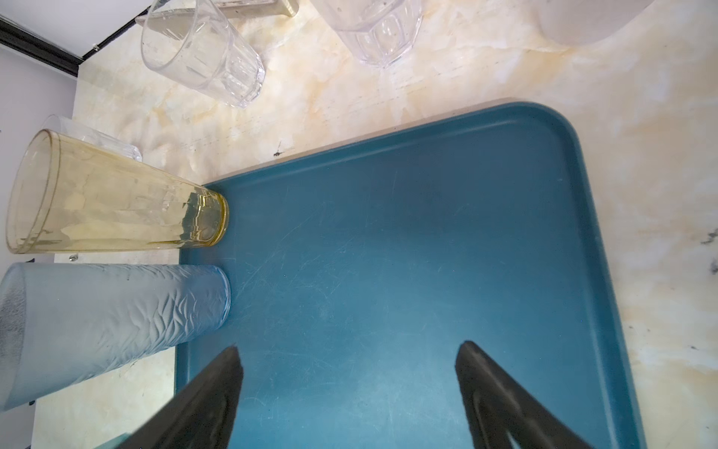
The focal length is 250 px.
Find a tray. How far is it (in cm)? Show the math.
Position in the image: (415, 240)
Endpoints: (228, 276), (608, 275)
Apparent span = sqrt((608 - 228)**2 + (276 - 275)**2) = 380 px
Physical span ~ 31.6 cm
Distance from the camera = focal length * physical span / apparent span = 250 * 31.6 / 380 = 20.8 cm
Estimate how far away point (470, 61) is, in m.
0.203
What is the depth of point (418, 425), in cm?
18.4
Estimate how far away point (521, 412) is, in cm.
6.5
